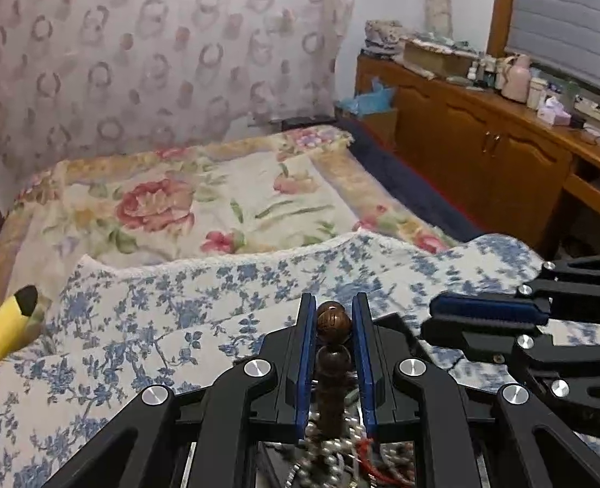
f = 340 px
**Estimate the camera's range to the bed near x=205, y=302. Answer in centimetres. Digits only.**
63.3

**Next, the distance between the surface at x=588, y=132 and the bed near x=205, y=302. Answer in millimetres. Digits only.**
1656

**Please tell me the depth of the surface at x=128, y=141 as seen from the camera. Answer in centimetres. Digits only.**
171.0

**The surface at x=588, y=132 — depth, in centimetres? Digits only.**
103.6

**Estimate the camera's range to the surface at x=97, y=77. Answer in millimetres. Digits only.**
1409

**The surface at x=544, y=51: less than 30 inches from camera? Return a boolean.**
false

